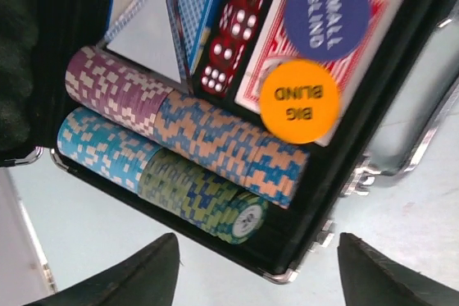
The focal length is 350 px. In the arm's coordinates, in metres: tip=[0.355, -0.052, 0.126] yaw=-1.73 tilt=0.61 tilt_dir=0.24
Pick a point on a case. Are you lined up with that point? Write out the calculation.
Case: at (70, 20)
Going straight down, the gripper lands at: (289, 191)
Offset right in the image ≈ -0.143 m
Offset up in the image ≈ 0.101 m
Image right, in the arm's axes = (cos(yaw), sin(yaw)) = (cos(-1.73), sin(-1.73)) = (-0.159, -0.987)
Image up, in the arm's axes = (-sin(yaw), cos(yaw)) = (0.987, -0.159)
Move = offset right × image right + offset up × image up = -0.143 × (-0.159, -0.987) + 0.101 × (0.987, -0.159) = (0.122, 0.125) m
Goal = tip + move = (0.355, -0.052) + (0.122, 0.125) = (0.477, 0.073) m
Distance to move = √(0.122² + 0.125²) = 0.175 m
Lined up (within 0.02 m)? 0.175 ≥ 0.02, so no
